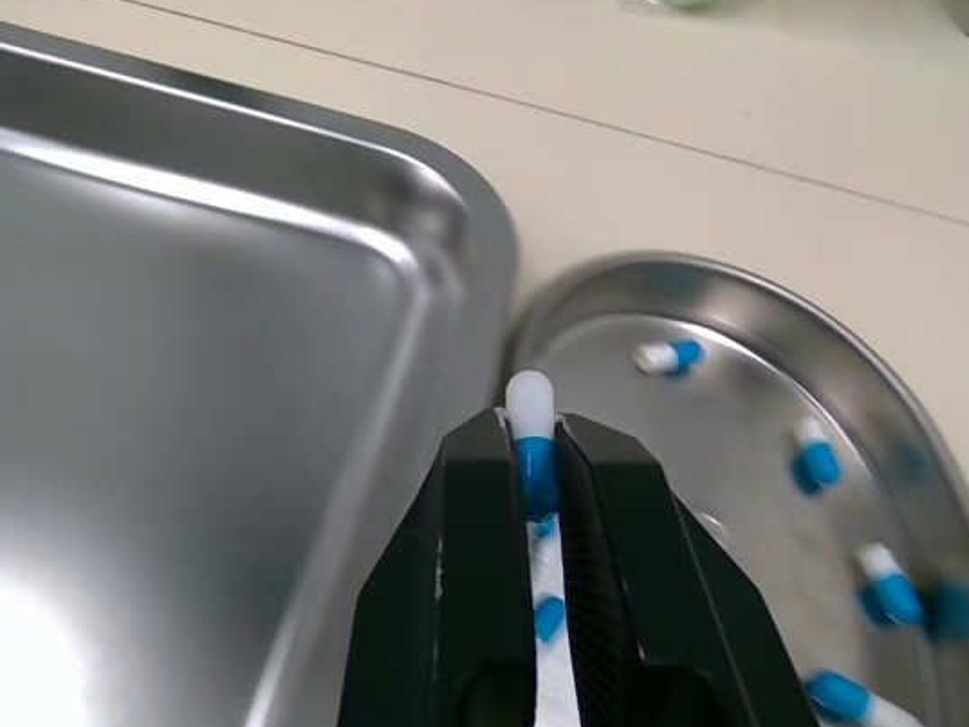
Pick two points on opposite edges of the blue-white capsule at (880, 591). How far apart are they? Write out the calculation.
Physical span ≈ 1.2 cm
Edges: (864, 603), (904, 575)
Span in the image = sqrt((904 - 864)^2 + (603 - 575)^2) = 49 px
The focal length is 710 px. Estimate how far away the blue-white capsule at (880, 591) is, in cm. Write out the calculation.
Distance = focal length * physical span / span in the image = 710 * 1.2 / 49 = 17.4 cm
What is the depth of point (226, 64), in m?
0.27
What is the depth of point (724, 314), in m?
0.21
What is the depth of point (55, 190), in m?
0.21
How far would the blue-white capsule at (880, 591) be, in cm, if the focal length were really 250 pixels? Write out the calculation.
Distance = focal length * physical span / span in the image = 250 * 1.2 / 49 = 6.1 cm
